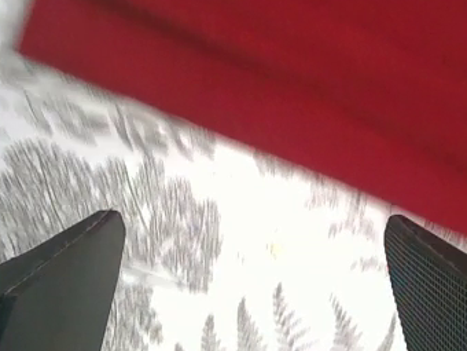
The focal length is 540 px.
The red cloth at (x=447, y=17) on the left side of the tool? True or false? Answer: False.
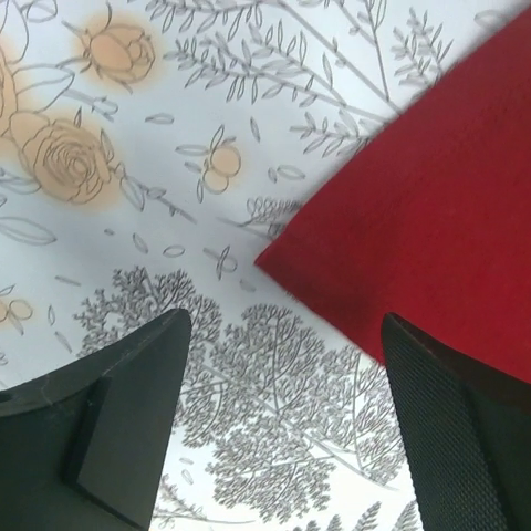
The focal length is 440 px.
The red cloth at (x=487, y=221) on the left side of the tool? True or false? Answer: False.
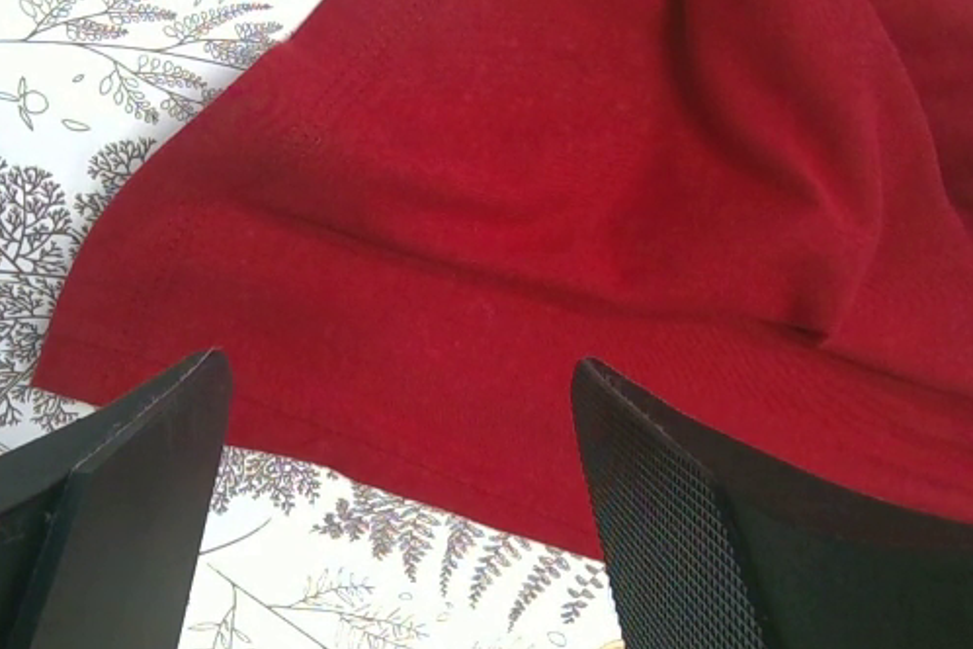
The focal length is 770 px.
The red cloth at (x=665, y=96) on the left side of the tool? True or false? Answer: False.
